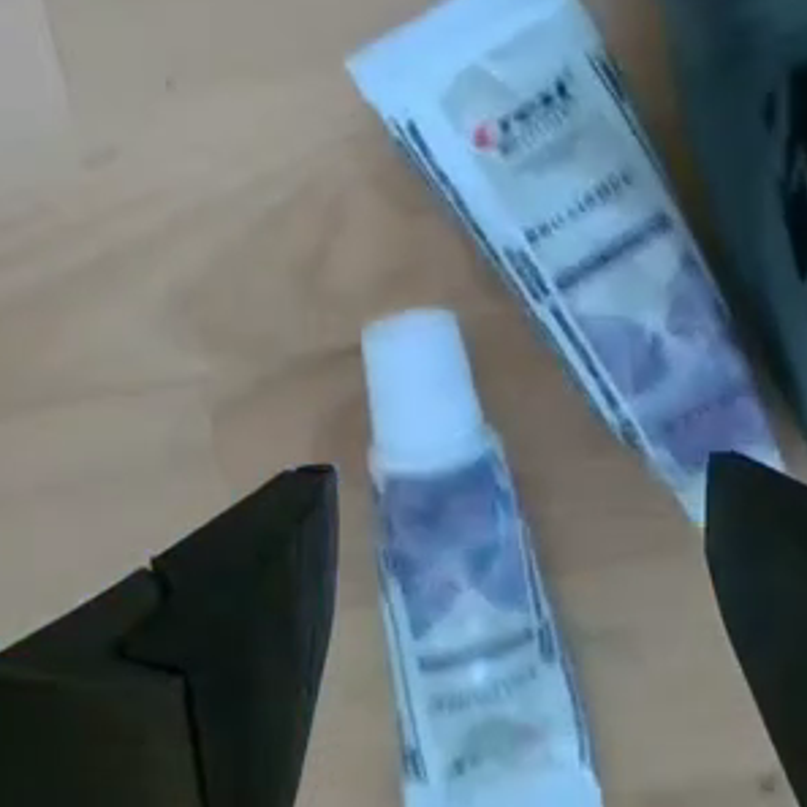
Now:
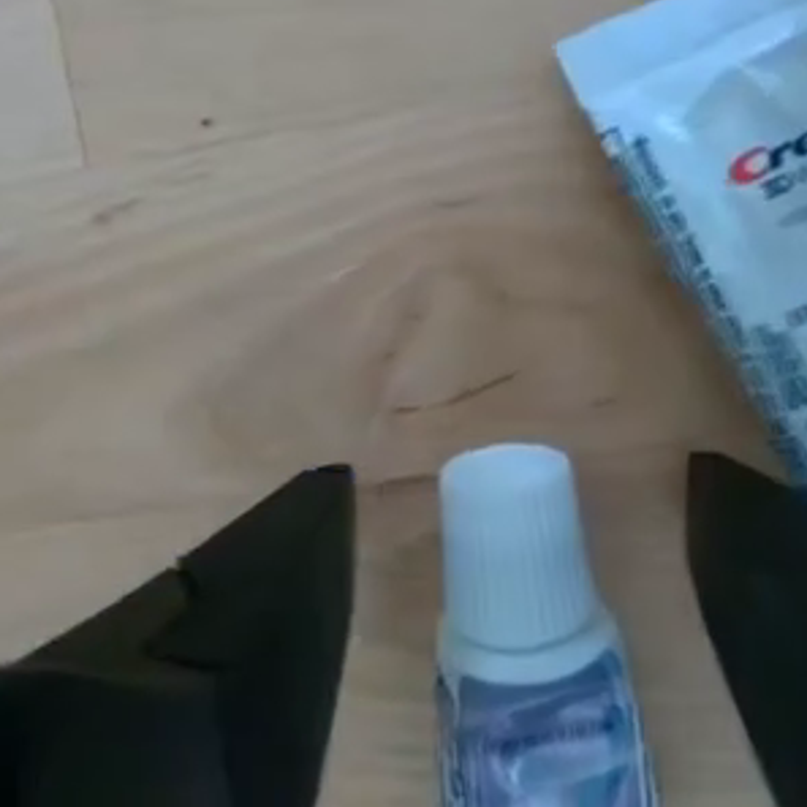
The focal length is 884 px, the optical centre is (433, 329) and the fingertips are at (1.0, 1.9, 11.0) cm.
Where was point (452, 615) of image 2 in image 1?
[377, 434]
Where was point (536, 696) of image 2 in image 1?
[440, 485]
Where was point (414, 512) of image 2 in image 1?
[348, 372]
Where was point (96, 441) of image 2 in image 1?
[101, 339]
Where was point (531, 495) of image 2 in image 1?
[428, 340]
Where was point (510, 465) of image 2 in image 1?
[413, 325]
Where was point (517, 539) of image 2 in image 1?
[422, 376]
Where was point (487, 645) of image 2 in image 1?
[404, 451]
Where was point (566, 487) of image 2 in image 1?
[453, 335]
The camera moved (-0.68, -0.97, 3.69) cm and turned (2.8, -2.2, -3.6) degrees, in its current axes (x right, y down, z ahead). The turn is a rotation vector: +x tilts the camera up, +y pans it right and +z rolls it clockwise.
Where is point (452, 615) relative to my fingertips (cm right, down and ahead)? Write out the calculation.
Same point in image 1: (377, 434)
Lens distortion: small
Without the rotation = (377, 434) rotated by (-2.8, 2.2, 3.6) degrees = (403, 475)
Disparity in y = 475 - 615 = -140 px
Pixels from centre = 475 - 329 = 146 px
Depth = (focal length * move down - pixels from centre * move ahead) / disparity = (884 * (-0.97) - 146 * 3.69) / (-140) = (-857.48 - 538.74) / (-140) = -1396.22 / (-140) = 10.0 cm
Right of the camera = (x - centre x) * depth / focal length = (452 - 433) * 10.0 / 884 = 0.2 cm
Down from the camera = (y - centre y) * depth / focal length = (615 - 329) * 10.0 / 884 = 3.2 cm
From the fingertips = (right, down, depth) - fingertips = (0.2, 3.2, 10.0) - (1.0, 1.9, 11.0) = (-0.8, 1.3, -1.0) cm
Between the fingers? yes
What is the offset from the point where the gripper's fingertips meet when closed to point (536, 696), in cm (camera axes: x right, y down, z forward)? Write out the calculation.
Same point in image 1: (440, 485)
Lens distortion: small
Without the rotation = (440, 485) rotated by (-2.8, 2.2, 3.6) degrees = (463, 531)
Disparity in y = 531 - 696 = -165 px
Pixels from centre = 531 - 329 = 202 px
Depth = (focal length * move down - pixels from centre * move ahead) / disparity = (884 * (-0.97) - 202 * 3.69) / (-165) = (-857.48 - 745.38) / (-165) = -1602.86 / (-165) = 9.7 cm
Right of the camera = (x - centre x) * depth / focal length = (536 - 433) * 9.7 / 884 = 1.1 cm
Down from the camera = (y - centre y) * depth / focal length = (696 - 329) * 9.7 / 884 = 4.0 cm
From the fingertips = (right, down, depth) - fingertips = (1.1, 4.0, 9.7) - (1.0, 1.9, 11.0) = (0.1, 2.1, -1.3) cm
Between the fingers? maybe
